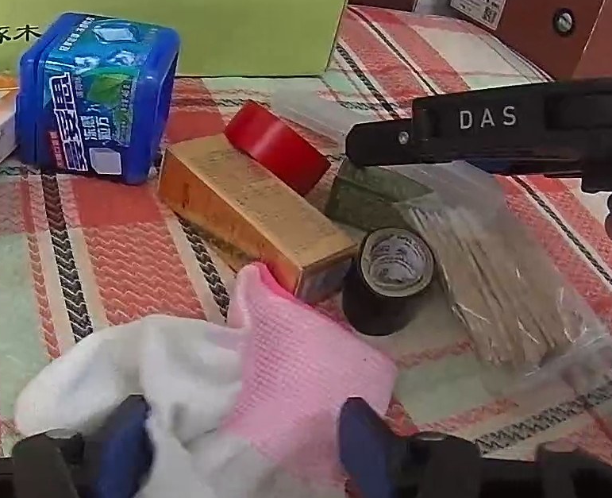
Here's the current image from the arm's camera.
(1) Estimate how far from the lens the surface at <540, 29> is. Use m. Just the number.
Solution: 0.478
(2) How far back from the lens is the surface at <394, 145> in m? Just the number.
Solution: 0.205
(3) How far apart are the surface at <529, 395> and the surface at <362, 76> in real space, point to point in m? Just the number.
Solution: 0.246
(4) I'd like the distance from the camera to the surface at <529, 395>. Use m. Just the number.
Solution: 0.206
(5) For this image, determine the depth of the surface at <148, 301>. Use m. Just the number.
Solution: 0.194
